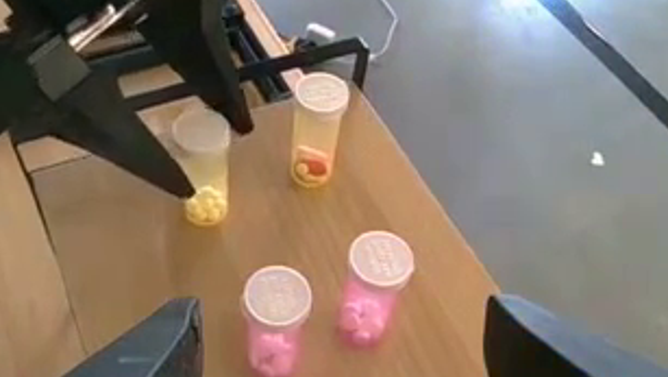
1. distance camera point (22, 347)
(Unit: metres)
Roughly 0.460m.
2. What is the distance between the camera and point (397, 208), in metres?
It's about 0.378m away.
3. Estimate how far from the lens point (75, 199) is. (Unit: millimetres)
The depth is 361mm.
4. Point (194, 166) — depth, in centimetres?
Roughly 31.9cm.
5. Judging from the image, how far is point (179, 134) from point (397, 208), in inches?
Approximately 5.0in.
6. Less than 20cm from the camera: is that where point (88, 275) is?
no
